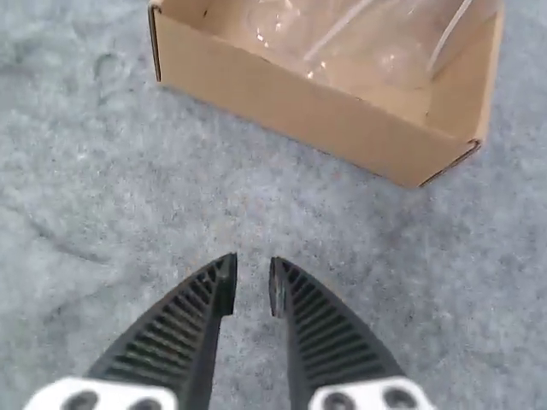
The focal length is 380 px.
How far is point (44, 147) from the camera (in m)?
0.19
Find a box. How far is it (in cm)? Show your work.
Position in the image: (291, 102)
Edges: (173, 87), (490, 99)
Apparent size = sqrt((490 - 173)**2 + (99 - 87)**2) = 317 px
True size ~ 15.9 cm
Depth = focal length * true size / apparent size = 380 * 15.9 / 317 = 19.1 cm
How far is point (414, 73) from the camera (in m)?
0.24
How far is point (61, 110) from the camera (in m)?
0.20
